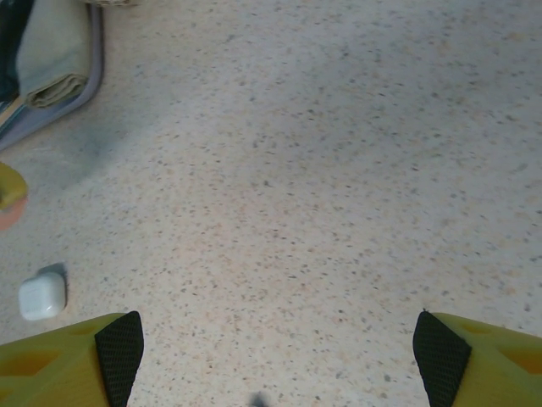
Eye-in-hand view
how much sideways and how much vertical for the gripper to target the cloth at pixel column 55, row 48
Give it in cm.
22.2 centimetres to the left and 6.9 centimetres up
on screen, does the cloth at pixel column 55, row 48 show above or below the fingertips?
above
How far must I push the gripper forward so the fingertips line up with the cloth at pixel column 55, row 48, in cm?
30.0 centimetres
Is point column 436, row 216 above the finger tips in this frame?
yes
